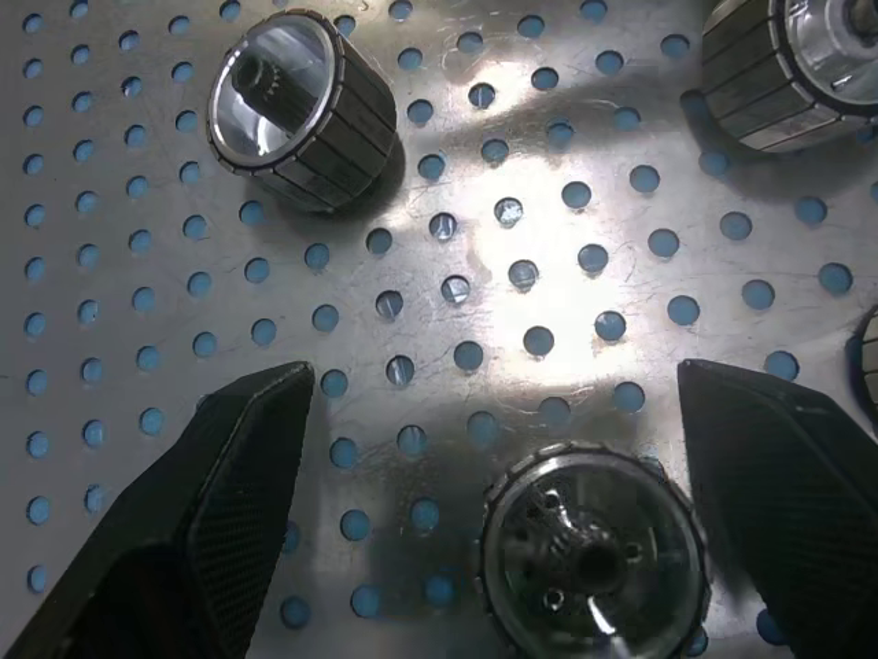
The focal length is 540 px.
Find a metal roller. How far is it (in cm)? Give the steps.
Position in the image: (299, 110)
Edge pixels: (231, 48), (368, 185)
Size in the image = sqrt((368 - 231)^2 + (185 - 48)^2) = 194 px
Actual size: about 3.6 cm
Distance from the camera = focal length * actual size / size in the image = 540 * 3.6 / 194 = 10.0 cm
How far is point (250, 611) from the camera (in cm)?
7.3
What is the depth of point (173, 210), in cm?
12.7
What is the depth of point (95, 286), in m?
0.126
